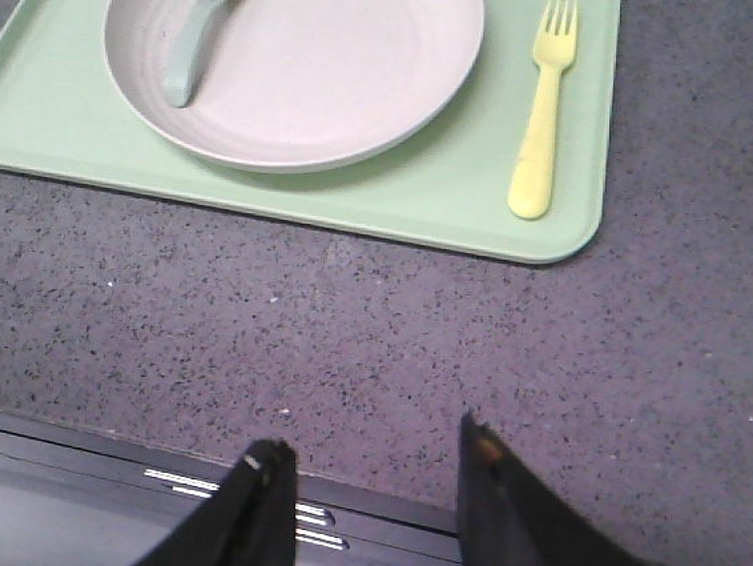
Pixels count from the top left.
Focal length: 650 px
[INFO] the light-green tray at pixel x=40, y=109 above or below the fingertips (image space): above
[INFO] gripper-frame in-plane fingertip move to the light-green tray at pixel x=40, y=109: left 19.9 cm; up 4.0 cm
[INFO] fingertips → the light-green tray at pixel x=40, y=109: 37.7 cm
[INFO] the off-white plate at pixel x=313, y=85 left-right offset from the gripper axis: left 3.4 cm
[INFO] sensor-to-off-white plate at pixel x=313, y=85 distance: 40.1 cm
